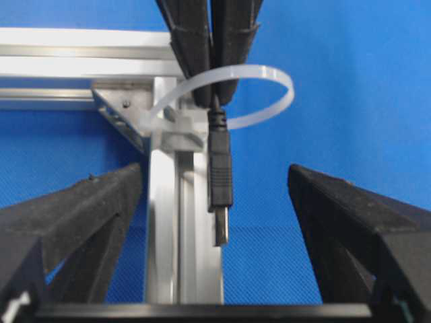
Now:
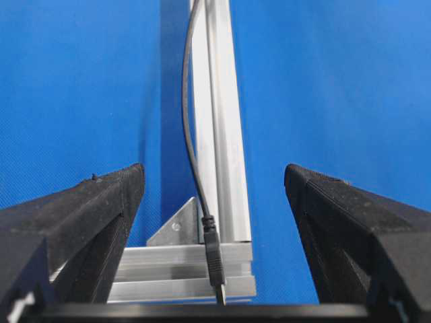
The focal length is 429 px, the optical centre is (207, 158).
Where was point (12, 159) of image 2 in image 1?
out of view
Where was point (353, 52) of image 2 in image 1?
out of view
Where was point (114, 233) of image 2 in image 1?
on the gripper
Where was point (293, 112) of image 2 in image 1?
out of view
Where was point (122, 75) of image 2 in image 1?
out of view
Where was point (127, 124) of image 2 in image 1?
out of view
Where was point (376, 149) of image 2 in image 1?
out of view
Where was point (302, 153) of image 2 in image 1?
out of view
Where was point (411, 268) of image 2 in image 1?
on the gripper
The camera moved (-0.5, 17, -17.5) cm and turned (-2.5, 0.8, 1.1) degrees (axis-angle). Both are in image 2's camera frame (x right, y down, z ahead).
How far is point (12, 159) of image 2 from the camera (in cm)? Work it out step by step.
In image 1: out of view, so can't triangulate
Depth ≈ 28.8 cm
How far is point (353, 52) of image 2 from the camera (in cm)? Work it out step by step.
In image 1: out of view, so can't triangulate
Depth ≈ 35.6 cm
